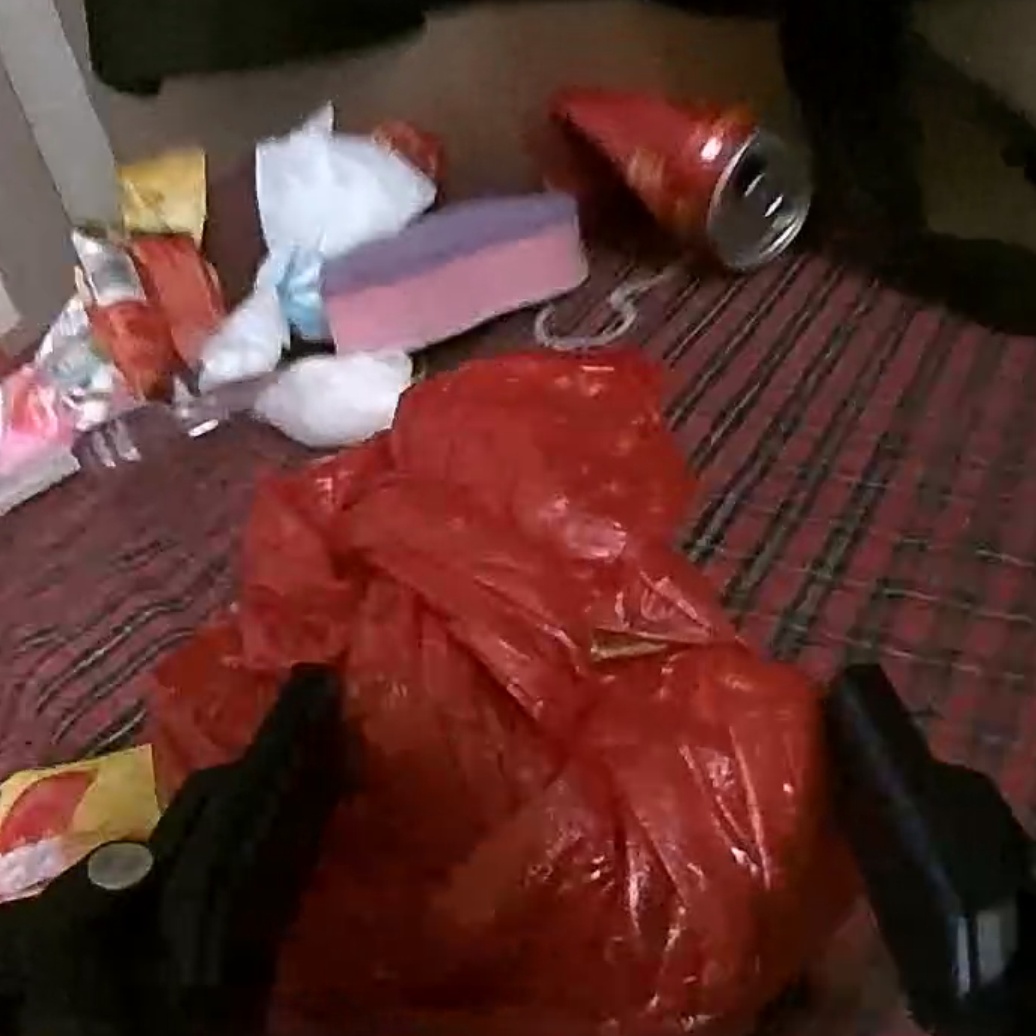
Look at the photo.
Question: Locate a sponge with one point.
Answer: <465, 286>

